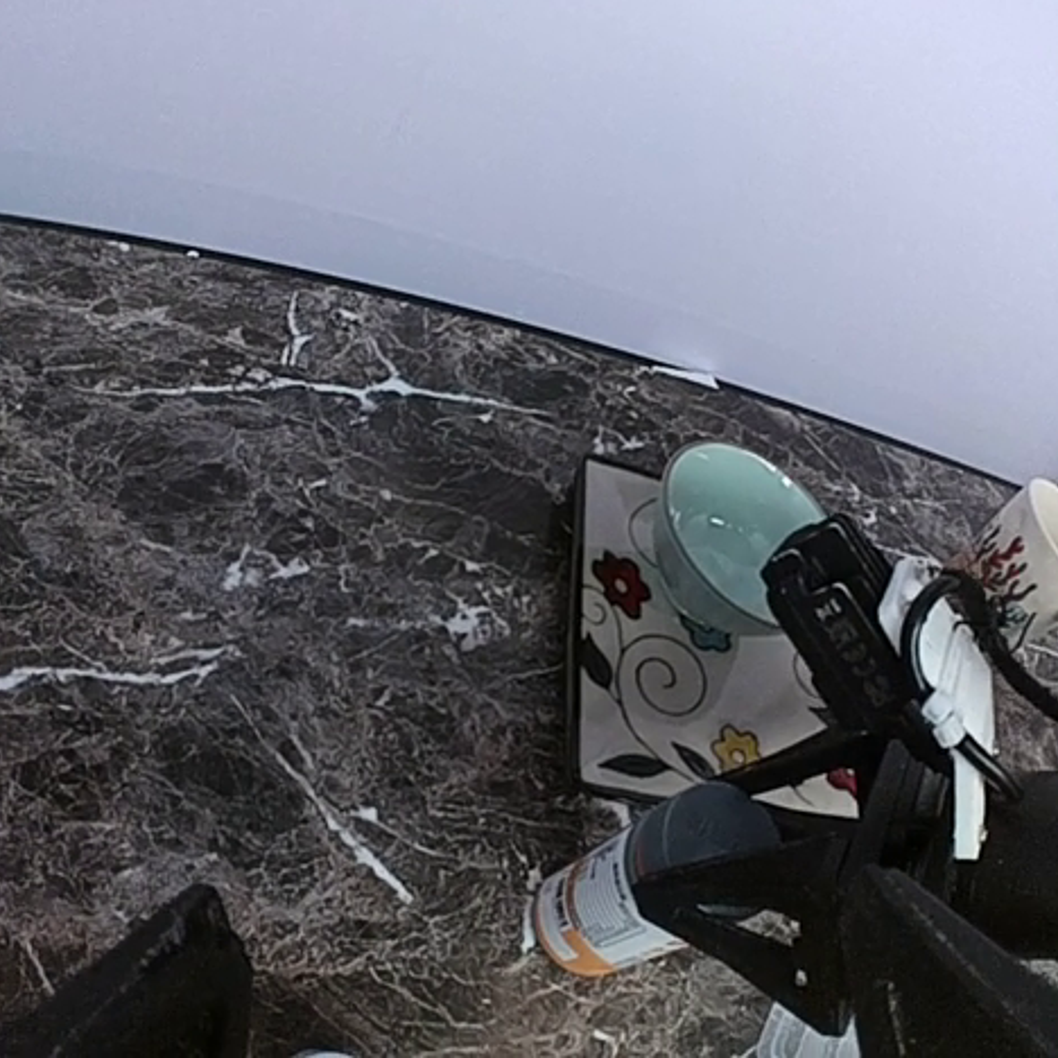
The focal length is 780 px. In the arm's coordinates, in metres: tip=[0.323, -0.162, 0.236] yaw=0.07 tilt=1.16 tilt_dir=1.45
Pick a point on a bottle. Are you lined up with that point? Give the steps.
Bottle: at (606, 900)
Spot straight below the gripper: (316, 1005)
Gap right in the picture ≈ 0.087 m
Gap up in the picture ≈ 0.038 m
Picture right, in the arm's axes = (cos(yaw), sin(yaw)) = (cos(0.07), sin(0.07)) = (0.998, 0.070)
Picture up, in the arm's axes = (-sin(yaw), cos(yaw)) = (-0.070, 0.998)
Move = gap right · picture right + gap up · picture up = 0.087 · (0.998, 0.070) + 0.038 · (-0.070, 0.998) = (0.084, 0.044) m
Target = tip + move = (0.323, -0.162) + (0.084, 0.044) = (0.407, -0.118) m
Distance to move = √(0.084² + 0.044²) = 0.095 m
Lined up (within 0.02 m)? 0.095 ≥ 0.02, so no
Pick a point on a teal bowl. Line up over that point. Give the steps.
Teal bowl: at (731, 527)
Spot straight below the gripper: (316, 1005)
Gap right in the picture ≈ 0.196 m
Gap up in the picture ≈ 0.259 m
Picture right, in the arm's axes = (cos(yaw), sin(yaw)) = (cos(0.07), sin(0.07)) = (0.998, 0.070)
Picture up, in the arm's axes = (-sin(yaw), cos(yaw)) = (-0.070, 0.998)
Move = gap right · picture right + gap up · picture up = 0.196 · (0.998, 0.070) + 0.259 · (-0.070, 0.998) = (0.177, 0.272) m
Target = tip + move = (0.323, -0.162) + (0.177, 0.272) = (0.500, 0.110) m
Distance to move = √(0.177² + 0.272²) = 0.325 m
Lined up to begin with (within 0.02 m)? 0.325 ≥ 0.02, so no
